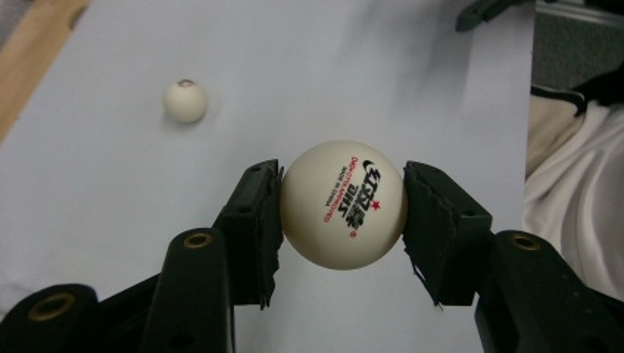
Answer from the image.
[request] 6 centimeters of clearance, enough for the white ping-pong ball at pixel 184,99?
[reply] Yes
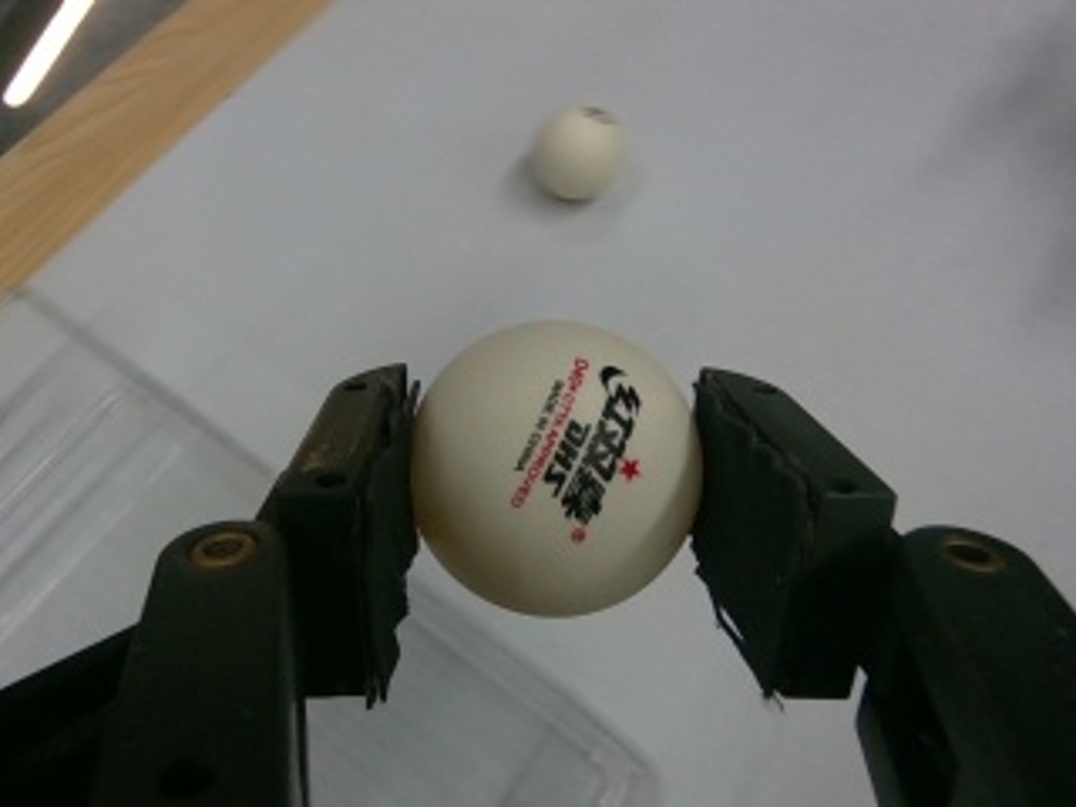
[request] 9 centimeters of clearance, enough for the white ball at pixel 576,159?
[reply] Yes
